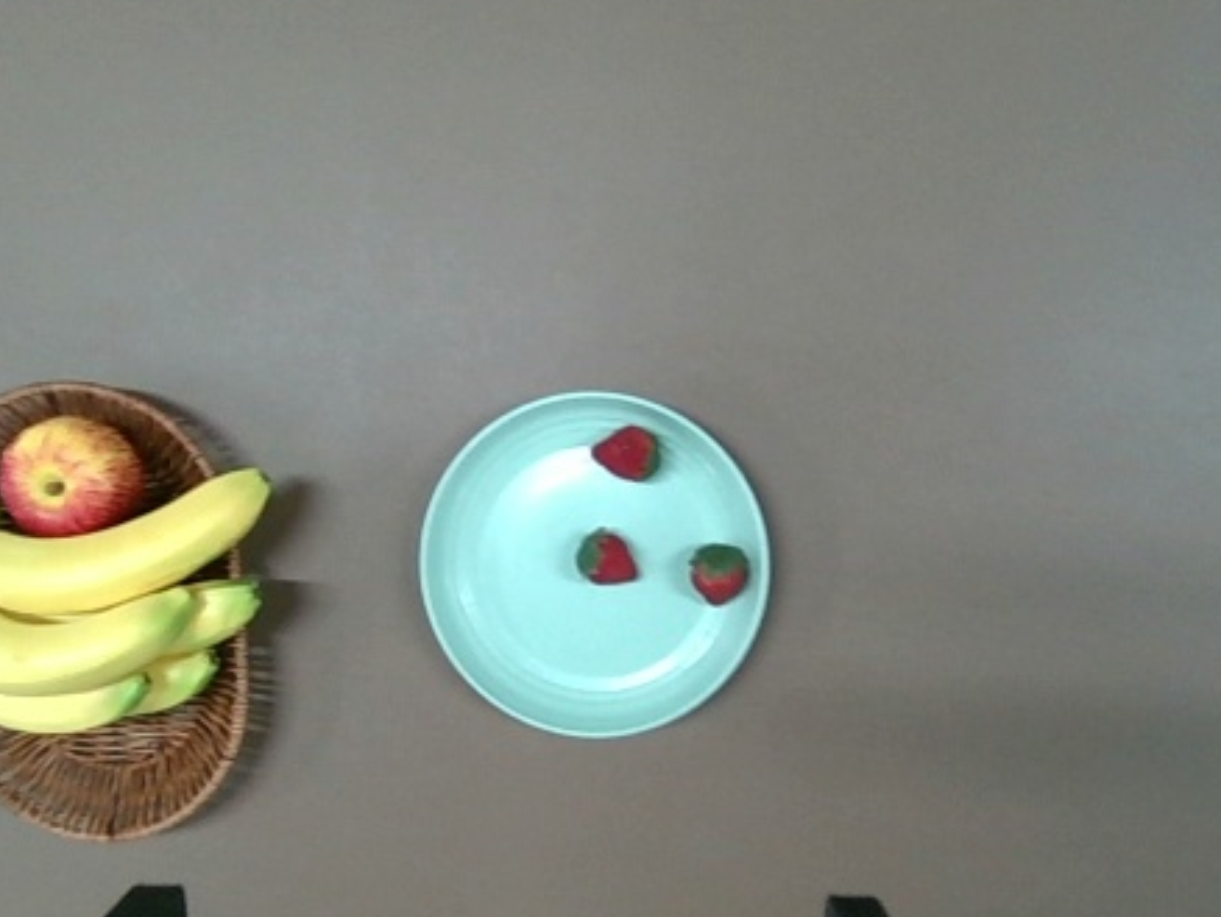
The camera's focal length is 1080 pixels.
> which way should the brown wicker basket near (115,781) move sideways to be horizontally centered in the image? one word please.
right
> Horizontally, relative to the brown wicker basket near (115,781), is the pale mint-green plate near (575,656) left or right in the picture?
right
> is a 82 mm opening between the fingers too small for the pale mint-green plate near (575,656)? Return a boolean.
true
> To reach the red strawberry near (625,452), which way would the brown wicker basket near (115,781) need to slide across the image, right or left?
right
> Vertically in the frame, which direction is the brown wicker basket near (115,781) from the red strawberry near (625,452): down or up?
down
